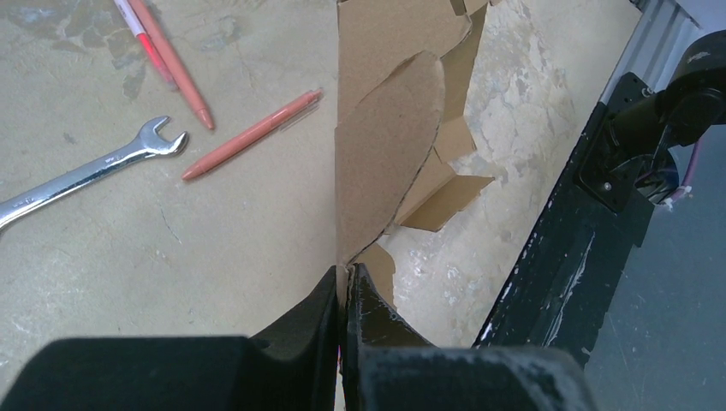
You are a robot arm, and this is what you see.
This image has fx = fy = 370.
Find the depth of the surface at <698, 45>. 35.6 centimetres, roughly.
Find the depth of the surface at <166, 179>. 29.1 centimetres, roughly.
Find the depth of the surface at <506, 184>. 39.3 centimetres, roughly.
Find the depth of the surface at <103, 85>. 29.2 centimetres, roughly.
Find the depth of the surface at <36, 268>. 25.2 centimetres, roughly.
